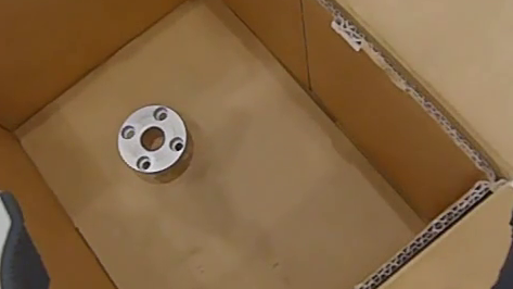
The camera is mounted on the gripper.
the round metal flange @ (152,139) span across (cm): 6
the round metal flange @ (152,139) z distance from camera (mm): 417
